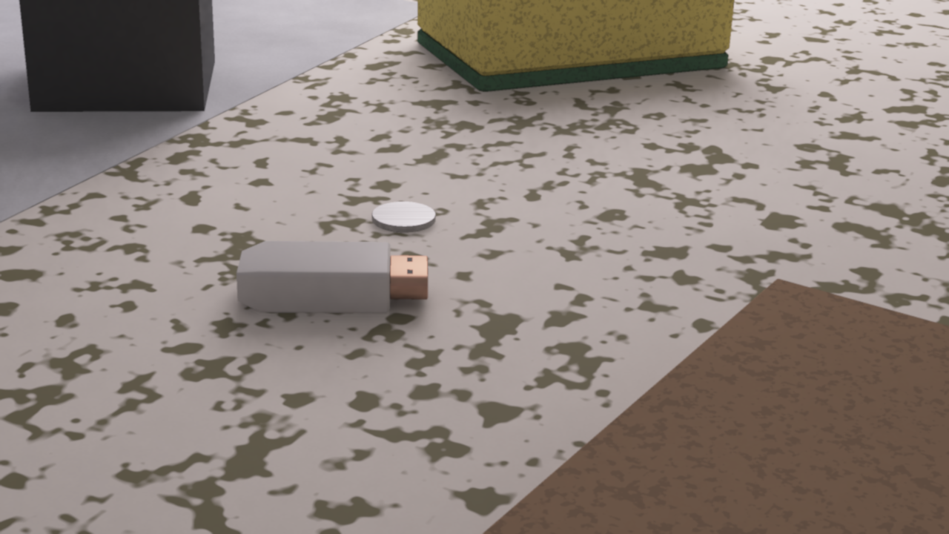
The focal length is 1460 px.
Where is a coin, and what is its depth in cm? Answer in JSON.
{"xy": [403, 216], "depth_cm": 42.4}
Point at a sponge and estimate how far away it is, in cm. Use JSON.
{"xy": [573, 39], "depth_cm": 54.2}
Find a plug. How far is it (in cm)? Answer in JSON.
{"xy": [328, 277], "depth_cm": 36.6}
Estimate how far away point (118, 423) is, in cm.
31.9
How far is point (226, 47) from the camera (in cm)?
57.8
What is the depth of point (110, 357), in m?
0.347
